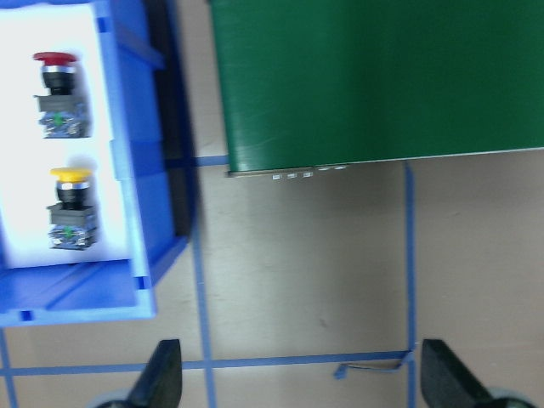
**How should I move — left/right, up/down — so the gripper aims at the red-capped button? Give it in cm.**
left 21.3 / up 16.6

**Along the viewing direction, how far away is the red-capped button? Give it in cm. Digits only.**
35.2

